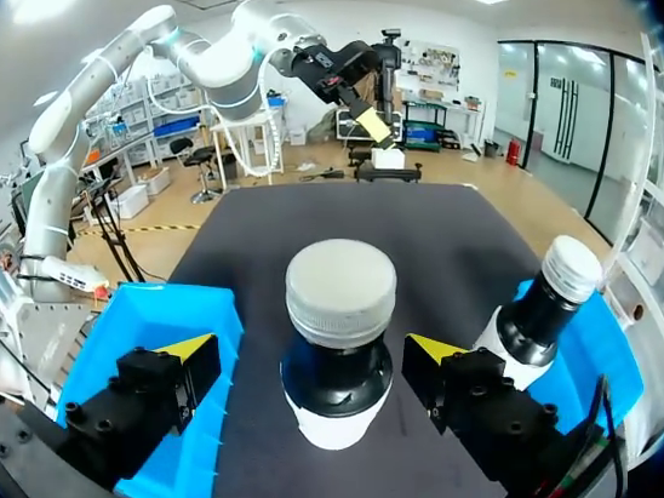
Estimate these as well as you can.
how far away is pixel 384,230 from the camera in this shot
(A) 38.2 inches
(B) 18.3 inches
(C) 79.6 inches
(B) 18.3 inches
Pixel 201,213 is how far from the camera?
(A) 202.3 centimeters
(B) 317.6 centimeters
(A) 202.3 centimeters
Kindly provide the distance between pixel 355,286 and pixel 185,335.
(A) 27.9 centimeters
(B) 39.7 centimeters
(A) 27.9 centimeters
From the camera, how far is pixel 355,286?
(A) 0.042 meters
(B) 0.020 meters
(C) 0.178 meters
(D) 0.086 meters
(D) 0.086 meters
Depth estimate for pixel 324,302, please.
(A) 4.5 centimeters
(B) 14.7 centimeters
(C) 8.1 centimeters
(C) 8.1 centimeters
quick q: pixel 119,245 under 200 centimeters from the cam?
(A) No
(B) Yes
(B) Yes
